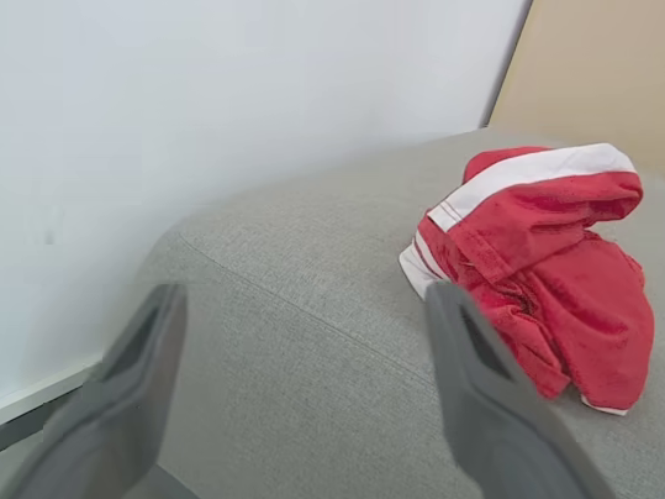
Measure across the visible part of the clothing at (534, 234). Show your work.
Actual span ≈ 17.9 cm
Opposite edges: (463, 176), (653, 331)
Span in the image = √((653 − 463)² + (331 − 176)²) = 245 px
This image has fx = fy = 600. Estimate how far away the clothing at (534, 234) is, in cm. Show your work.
Distance from the camera = focal length × actual span ÷ span in the image = 600 × 17.9 ÷ 245 = 43.8 cm
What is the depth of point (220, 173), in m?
0.772
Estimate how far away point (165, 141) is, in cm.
66.9
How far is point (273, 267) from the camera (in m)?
0.503
